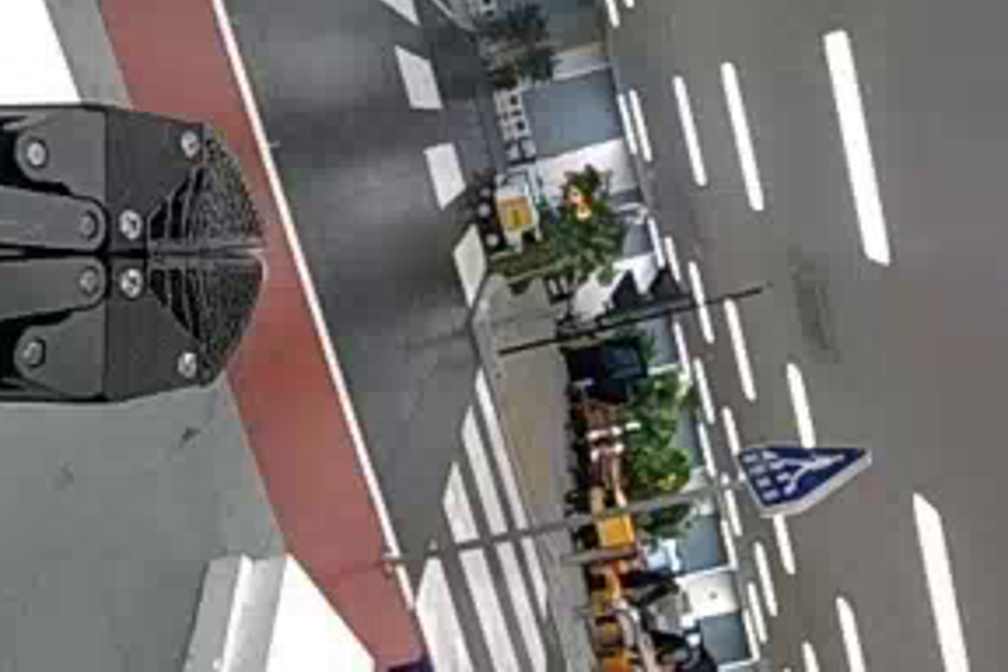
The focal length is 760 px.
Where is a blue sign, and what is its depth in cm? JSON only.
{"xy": [768, 463], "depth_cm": 313.6}
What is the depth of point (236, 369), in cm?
245.2
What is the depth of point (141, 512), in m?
1.743
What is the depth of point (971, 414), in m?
3.626
